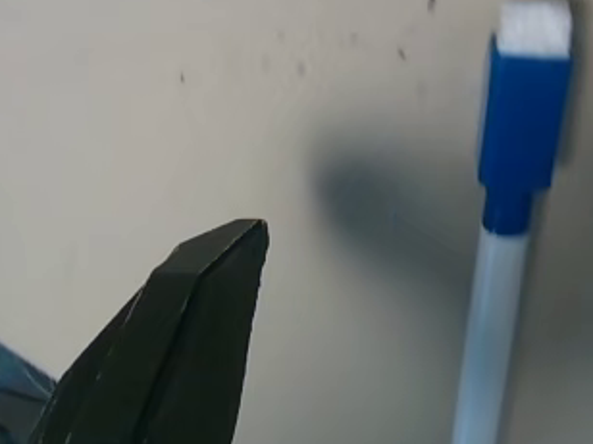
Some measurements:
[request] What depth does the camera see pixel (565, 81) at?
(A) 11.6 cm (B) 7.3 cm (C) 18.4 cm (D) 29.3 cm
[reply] A
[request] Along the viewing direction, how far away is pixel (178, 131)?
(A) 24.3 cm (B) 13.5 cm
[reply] B
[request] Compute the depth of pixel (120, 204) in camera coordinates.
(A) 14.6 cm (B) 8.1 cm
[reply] A
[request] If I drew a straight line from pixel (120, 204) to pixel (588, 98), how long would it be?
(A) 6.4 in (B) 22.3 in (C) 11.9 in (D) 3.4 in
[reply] D
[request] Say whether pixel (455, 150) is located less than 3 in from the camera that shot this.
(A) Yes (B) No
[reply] B
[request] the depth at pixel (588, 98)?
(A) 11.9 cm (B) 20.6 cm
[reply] A
